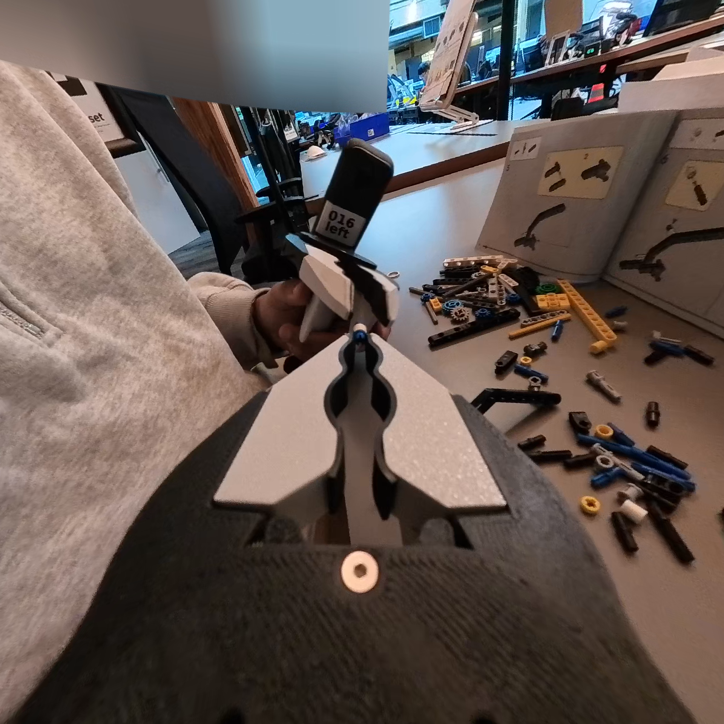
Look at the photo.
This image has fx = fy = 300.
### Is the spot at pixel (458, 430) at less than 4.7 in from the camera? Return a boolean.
True

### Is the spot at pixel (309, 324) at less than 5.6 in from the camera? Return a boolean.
False

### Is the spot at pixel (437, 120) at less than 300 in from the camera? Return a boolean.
True

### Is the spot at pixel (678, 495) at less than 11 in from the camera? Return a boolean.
True

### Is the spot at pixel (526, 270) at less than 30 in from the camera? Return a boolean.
True

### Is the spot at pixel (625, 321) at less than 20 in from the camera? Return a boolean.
True

